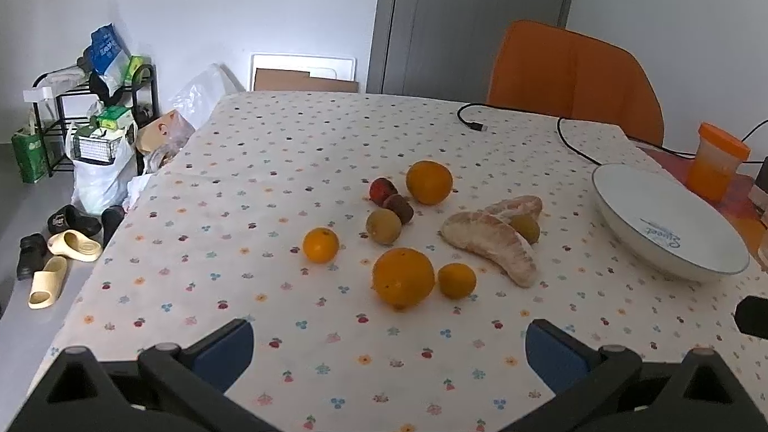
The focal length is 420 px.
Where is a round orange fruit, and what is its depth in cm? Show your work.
Location: (320, 243)
Opposite edges: (302, 246), (339, 246)
Size in the image = 339 - 302 = 37 px
True size ≈ 2.5 cm
Distance from the camera = focal length × true size / size in the image = 420 × 2.5 / 37 = 28.4 cm
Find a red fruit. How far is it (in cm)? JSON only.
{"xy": [382, 188], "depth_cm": 35.5}
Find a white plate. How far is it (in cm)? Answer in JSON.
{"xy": [672, 228], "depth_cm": 40.8}
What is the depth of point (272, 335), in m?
0.23
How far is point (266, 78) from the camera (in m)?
1.64
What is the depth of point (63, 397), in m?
0.06
